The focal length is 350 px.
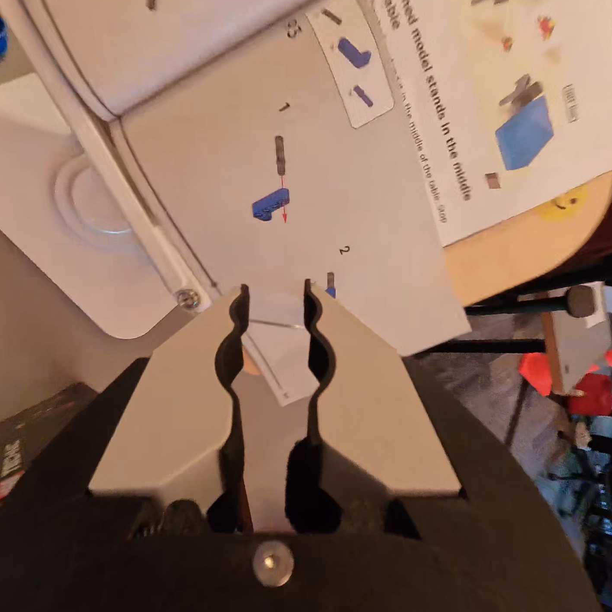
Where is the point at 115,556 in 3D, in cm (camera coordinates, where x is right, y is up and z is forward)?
(-2.7, -3.6, 4.6)

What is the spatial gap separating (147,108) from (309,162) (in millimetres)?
79

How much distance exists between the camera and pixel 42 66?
0.148 meters

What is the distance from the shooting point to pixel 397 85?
6.32 inches

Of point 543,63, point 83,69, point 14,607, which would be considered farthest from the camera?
point 543,63

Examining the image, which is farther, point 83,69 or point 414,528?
point 83,69

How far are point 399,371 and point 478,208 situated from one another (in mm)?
137

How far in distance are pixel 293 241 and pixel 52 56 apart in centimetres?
13.2

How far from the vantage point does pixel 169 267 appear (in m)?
0.177

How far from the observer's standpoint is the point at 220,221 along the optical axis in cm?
17.5

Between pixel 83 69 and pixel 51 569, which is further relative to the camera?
pixel 83 69

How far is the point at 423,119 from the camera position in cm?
17.9

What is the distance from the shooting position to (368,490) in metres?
0.065

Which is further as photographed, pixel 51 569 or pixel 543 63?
pixel 543 63

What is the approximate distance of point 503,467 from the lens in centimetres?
6.9

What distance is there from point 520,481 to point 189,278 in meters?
0.162

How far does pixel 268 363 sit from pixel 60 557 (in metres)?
0.161

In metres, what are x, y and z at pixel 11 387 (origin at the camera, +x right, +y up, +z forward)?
(-0.237, -0.066, 0.259)

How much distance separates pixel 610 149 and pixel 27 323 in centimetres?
40.0

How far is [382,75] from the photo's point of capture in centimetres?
15.6

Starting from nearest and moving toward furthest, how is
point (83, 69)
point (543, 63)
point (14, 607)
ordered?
1. point (14, 607)
2. point (83, 69)
3. point (543, 63)

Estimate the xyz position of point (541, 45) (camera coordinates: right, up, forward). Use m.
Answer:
(0.106, 0.118, 0.175)

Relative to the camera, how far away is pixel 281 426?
0.430m
